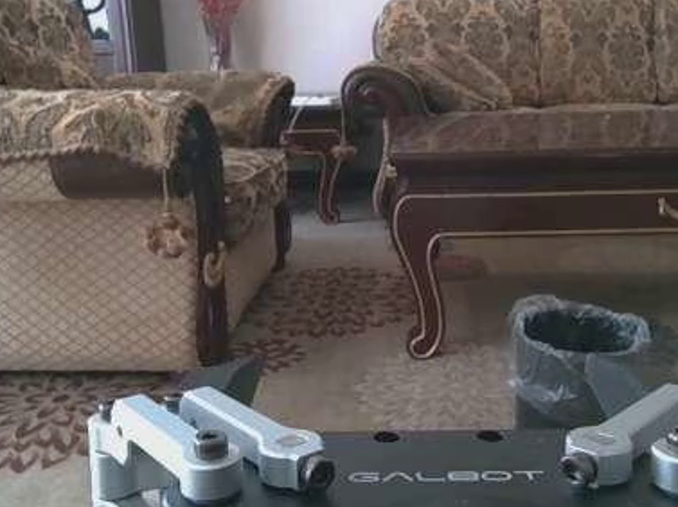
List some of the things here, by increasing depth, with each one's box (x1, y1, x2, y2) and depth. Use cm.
1. black trash can: [511, 295, 651, 430], 114.8 cm
2. wooden side table: [282, 93, 356, 225], 290.8 cm

